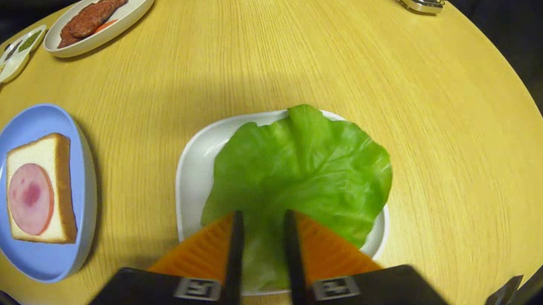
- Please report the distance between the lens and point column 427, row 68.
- 0.217 m
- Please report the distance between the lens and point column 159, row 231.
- 0.156 m
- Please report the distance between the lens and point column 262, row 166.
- 0.160 m
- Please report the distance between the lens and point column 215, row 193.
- 0.157 m
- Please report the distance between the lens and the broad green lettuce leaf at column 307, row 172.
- 0.155 m
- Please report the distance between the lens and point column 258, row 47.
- 0.226 m
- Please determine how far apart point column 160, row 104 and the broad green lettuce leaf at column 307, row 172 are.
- 0.144 m
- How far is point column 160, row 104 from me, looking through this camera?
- 0.199 m
